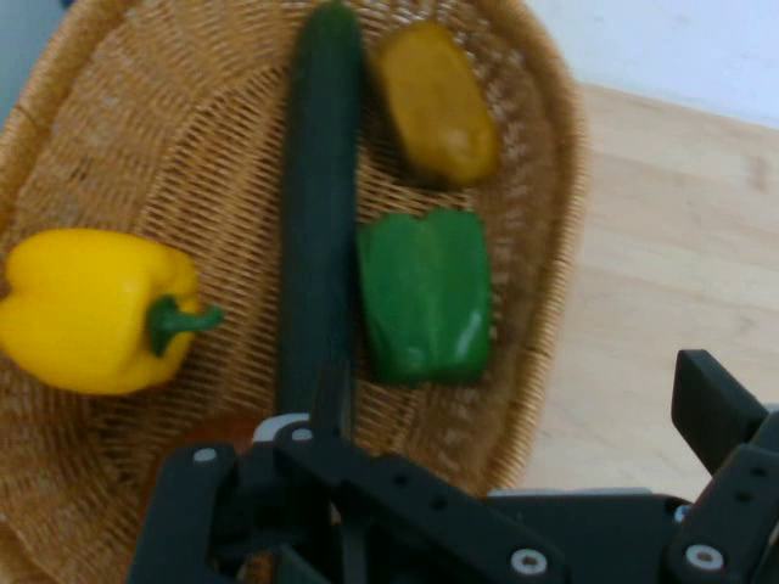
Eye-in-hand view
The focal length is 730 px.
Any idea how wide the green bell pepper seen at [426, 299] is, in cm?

6.0 cm

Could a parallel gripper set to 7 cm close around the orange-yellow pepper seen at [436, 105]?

yes

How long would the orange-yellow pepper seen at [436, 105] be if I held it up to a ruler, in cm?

9.1 cm

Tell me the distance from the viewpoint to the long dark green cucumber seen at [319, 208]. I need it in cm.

36.5 cm

